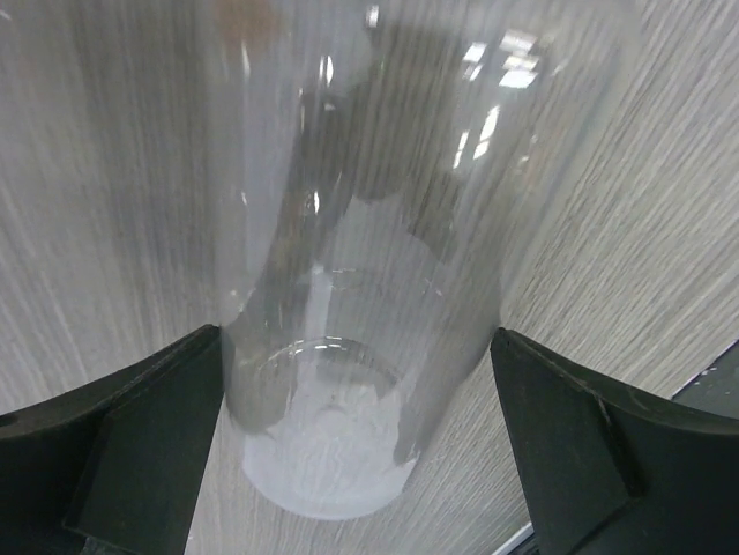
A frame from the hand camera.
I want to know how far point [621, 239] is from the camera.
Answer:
Depth: 14.6 cm.
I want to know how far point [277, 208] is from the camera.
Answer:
Depth: 13.6 cm.
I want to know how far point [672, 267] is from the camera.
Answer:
Depth: 15.4 cm.
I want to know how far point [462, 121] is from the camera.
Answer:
Depth: 12.1 cm.
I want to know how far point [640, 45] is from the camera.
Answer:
Depth: 10.8 cm.
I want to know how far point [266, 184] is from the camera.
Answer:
Depth: 13.2 cm.
